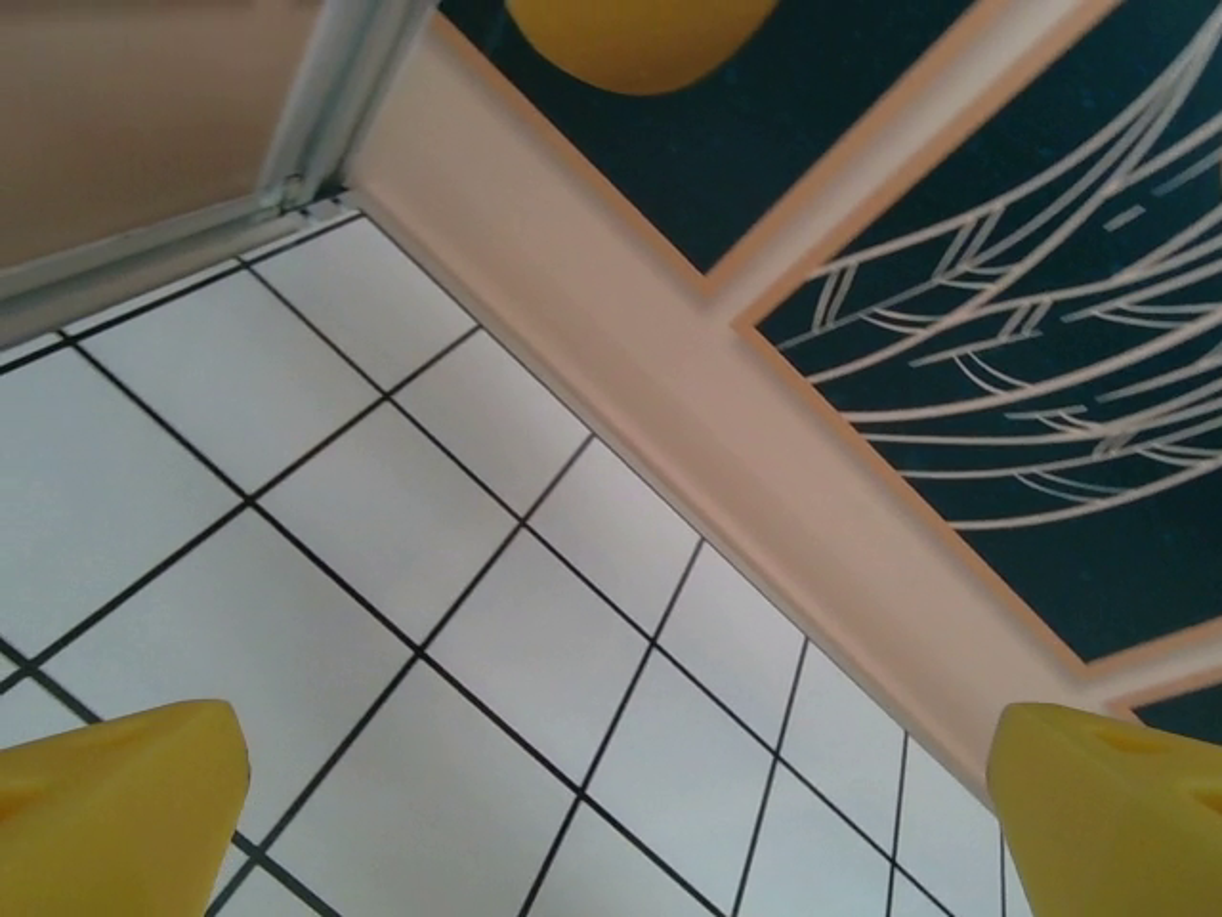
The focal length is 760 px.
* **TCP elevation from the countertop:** 231 mm
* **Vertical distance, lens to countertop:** 307 mm
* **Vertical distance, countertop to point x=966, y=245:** 226 mm
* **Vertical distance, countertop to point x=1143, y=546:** 187 mm
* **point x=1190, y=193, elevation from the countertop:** 307 mm
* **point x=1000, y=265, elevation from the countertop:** 231 mm
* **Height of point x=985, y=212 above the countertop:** 243 mm
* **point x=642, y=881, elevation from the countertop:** 0 mm
